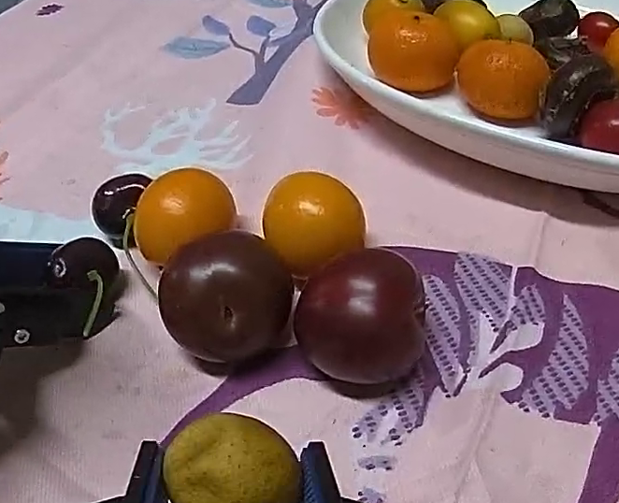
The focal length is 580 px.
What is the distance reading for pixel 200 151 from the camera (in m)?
0.266

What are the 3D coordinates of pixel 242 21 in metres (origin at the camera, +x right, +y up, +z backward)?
(-0.043, 0.162, -0.382)

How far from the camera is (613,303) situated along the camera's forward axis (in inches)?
7.09

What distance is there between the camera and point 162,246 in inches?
7.54

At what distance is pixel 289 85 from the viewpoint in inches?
11.82

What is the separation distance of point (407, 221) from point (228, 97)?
13.7 centimetres

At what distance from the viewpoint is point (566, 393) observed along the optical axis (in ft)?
0.518

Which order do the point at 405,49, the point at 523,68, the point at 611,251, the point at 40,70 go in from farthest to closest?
the point at 40,70, the point at 405,49, the point at 523,68, the point at 611,251

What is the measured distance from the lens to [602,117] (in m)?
0.213

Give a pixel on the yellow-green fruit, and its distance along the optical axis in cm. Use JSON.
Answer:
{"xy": [228, 486], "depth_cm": 10.1}

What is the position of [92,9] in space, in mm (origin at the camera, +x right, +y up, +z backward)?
(-178, 212, -439)

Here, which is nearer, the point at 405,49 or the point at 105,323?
the point at 105,323

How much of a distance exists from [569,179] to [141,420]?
0.573 feet

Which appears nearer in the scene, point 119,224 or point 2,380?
point 2,380

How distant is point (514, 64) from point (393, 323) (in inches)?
5.95

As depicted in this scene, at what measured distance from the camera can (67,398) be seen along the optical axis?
0.171 metres

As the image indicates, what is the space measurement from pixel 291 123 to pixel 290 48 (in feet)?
0.315

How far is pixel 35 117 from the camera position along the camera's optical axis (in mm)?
314
